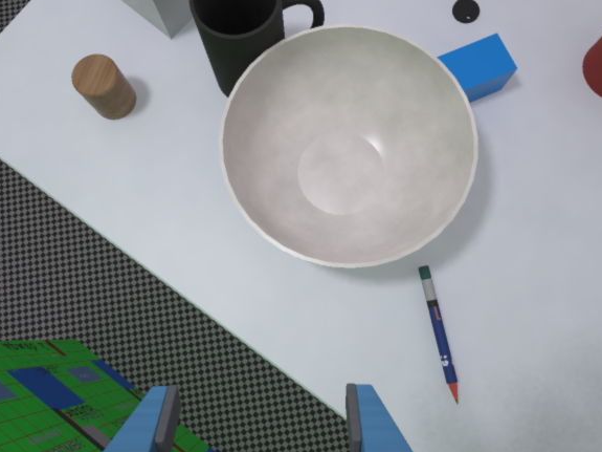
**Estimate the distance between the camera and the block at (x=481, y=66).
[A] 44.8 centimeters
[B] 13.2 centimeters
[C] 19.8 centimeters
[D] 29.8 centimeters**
[A]

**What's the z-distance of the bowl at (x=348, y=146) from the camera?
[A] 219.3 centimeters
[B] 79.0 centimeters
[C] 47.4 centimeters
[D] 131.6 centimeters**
[C]

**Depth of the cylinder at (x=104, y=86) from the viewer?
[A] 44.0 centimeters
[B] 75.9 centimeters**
[A]

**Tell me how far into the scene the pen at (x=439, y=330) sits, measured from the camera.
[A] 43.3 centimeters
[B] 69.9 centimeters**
[A]

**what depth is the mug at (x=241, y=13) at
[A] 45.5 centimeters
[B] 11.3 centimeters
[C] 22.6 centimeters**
[A]

